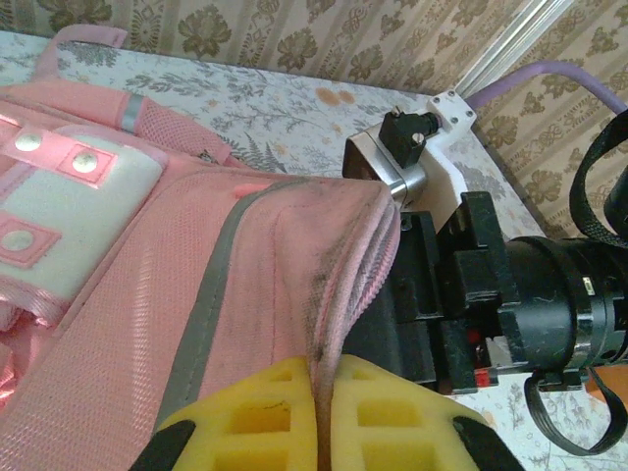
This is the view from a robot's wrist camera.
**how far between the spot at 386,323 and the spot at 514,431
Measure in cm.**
37.5 cm

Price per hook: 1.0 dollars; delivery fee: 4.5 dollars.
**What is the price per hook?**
1.0 dollars

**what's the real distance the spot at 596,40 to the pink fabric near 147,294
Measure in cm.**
78.7 cm

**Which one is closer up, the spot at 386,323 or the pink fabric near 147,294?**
The spot at 386,323

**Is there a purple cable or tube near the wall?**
Yes, a purple cable or tube runs near the wall at the upper right.

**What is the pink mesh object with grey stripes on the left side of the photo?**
It looks like a pink fabric bag or vest with grey strips and a pale pocket.

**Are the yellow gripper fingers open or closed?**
The yellow fingers are closed, pinching a fold of fabric between them.

